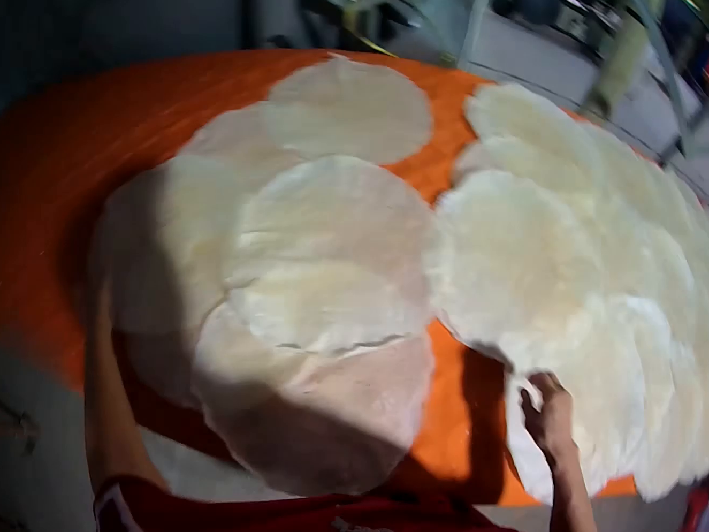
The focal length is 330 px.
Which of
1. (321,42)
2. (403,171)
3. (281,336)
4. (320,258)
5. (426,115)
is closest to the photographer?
(281,336)

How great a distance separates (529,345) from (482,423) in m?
0.155

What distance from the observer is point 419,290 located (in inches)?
20.81

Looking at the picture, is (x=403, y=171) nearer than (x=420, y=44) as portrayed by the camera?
Yes

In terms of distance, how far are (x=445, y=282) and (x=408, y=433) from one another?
0.822 feet

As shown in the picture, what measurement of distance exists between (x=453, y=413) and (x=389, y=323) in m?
0.179

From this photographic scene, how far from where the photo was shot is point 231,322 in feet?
1.579

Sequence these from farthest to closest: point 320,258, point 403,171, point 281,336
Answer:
point 403,171 → point 320,258 → point 281,336

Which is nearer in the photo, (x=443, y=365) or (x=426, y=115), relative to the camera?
(x=443, y=365)

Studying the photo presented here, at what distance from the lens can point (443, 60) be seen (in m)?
0.759

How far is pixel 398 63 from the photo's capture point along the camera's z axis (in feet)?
2.482

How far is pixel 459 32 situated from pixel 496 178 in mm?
439

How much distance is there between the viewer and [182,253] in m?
0.516

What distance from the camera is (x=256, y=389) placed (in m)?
0.451

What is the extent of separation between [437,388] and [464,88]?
0.699m

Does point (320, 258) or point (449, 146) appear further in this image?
point (449, 146)

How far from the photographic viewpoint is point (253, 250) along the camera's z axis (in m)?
0.535

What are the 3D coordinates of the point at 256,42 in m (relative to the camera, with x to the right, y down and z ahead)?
(-0.289, -0.737, 0.855)

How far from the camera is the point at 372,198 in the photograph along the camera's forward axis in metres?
0.582

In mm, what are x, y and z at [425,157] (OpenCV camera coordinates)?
(147, -218, 627)

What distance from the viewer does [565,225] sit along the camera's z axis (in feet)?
1.927

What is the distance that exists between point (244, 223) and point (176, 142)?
0.934ft

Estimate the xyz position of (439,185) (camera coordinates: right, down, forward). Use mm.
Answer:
(162, -153, 598)
